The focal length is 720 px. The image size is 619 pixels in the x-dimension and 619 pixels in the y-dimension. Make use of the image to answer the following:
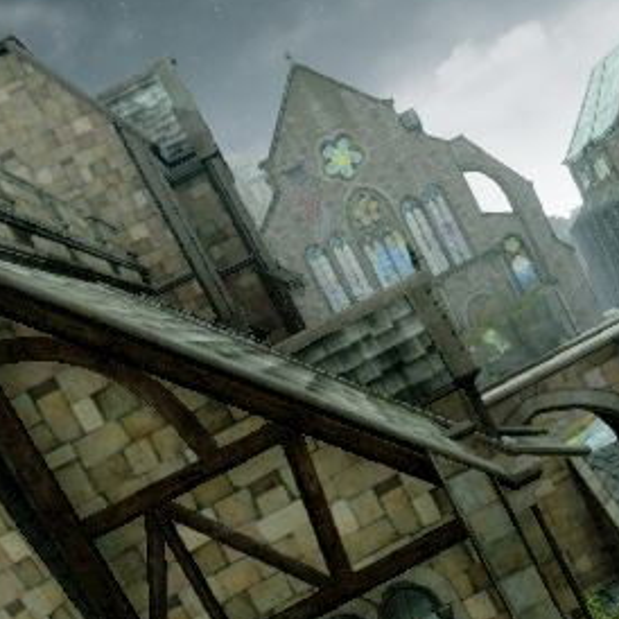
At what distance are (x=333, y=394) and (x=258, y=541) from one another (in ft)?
14.7

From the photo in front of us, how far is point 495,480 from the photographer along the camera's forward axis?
372 inches

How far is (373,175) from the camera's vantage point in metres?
61.3

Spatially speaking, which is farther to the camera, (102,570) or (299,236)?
(299,236)

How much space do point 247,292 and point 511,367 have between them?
107 ft

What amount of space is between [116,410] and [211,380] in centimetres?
132

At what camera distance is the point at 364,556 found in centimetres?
970

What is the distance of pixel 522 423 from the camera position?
26828 mm

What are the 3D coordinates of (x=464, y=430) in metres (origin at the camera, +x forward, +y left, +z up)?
(14.31, -3.19, -2.49)

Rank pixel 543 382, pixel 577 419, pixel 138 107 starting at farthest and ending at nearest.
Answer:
1. pixel 577 419
2. pixel 138 107
3. pixel 543 382

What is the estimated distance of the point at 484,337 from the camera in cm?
5621

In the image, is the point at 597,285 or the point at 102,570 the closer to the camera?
the point at 102,570

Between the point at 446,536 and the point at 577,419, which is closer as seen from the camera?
the point at 446,536

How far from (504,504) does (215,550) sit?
13.2 ft

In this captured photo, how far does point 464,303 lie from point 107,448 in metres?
52.6

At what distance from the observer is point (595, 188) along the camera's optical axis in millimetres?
65290

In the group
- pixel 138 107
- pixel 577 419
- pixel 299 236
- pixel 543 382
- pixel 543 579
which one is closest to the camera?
pixel 543 579

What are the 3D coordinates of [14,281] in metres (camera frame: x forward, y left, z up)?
(9.84, 3.60, 0.26)

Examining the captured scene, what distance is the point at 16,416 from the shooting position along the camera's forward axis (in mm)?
9948

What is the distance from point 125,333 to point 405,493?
14.0 feet

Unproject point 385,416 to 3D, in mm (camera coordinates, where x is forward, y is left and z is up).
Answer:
(13386, -1453, -2053)

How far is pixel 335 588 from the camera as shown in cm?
960

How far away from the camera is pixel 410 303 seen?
21158 mm
